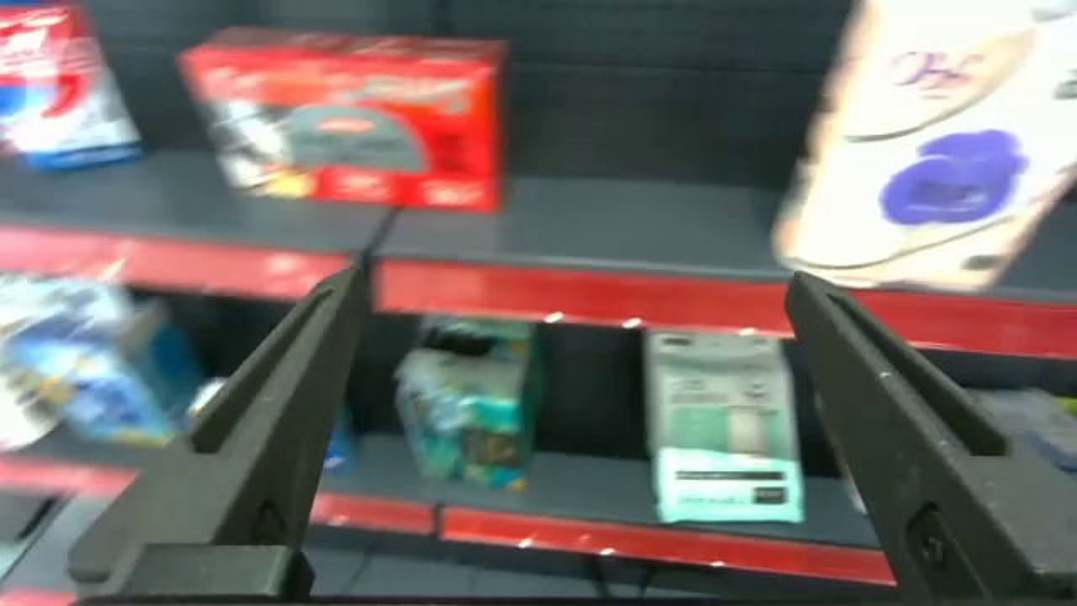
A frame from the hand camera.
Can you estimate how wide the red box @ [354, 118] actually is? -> 12.9 centimetres
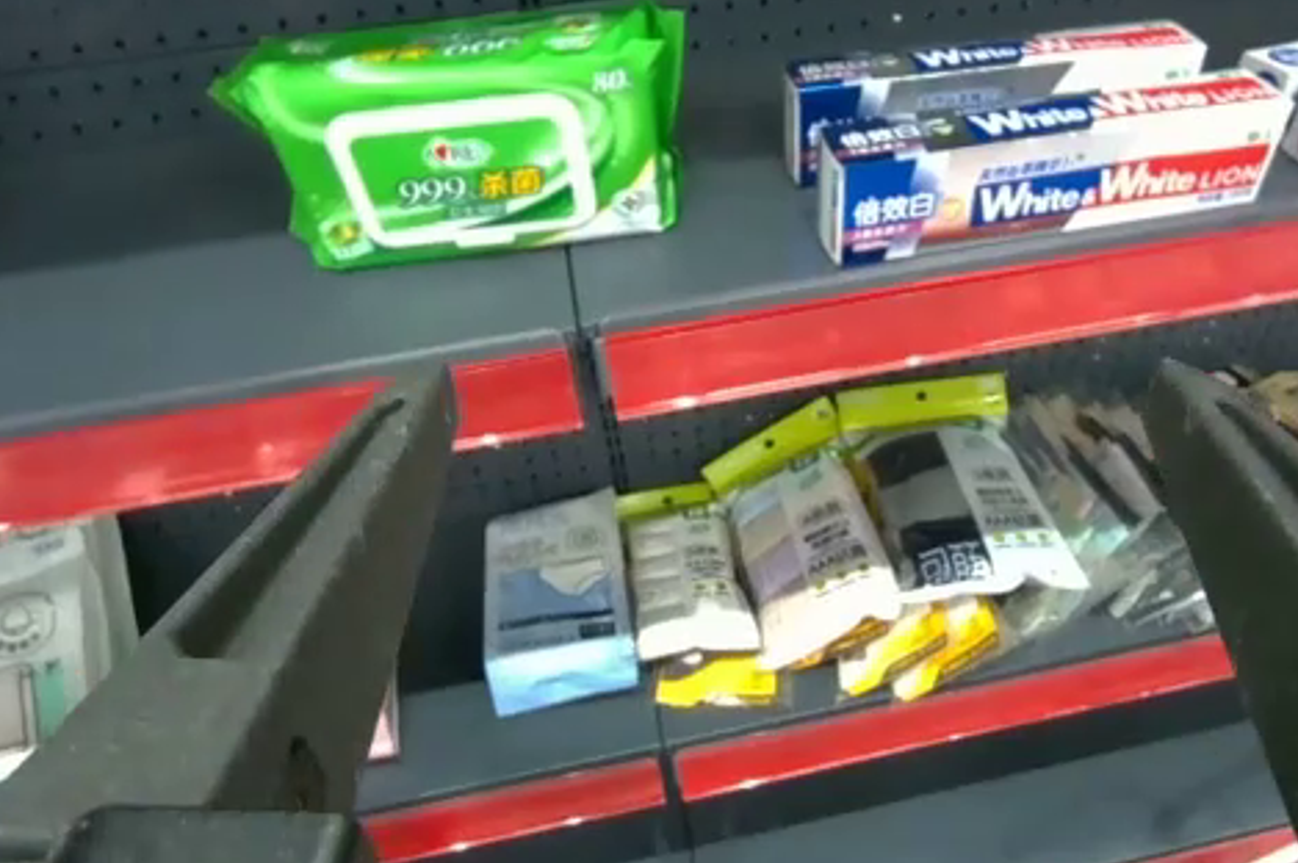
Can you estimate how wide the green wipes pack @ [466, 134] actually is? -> 10.7 centimetres
